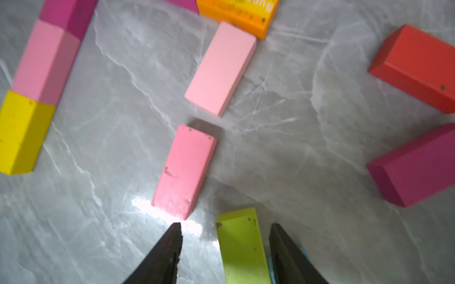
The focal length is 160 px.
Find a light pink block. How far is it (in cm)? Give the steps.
Location: (220, 67)
Edge pixels: (201, 107), (241, 29)
Size in pixels = sqrt((241 - 201)^2 + (107 - 29)^2) = 88 px
Real size: about 6.1 cm
Depth = focal length * real size / size in pixels = 160 * 6.1 / 88 = 11.1 cm
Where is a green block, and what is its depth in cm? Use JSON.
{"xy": [242, 245], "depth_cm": 11.0}
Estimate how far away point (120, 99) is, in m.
0.139
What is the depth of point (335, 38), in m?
0.125
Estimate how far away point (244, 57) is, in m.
0.115
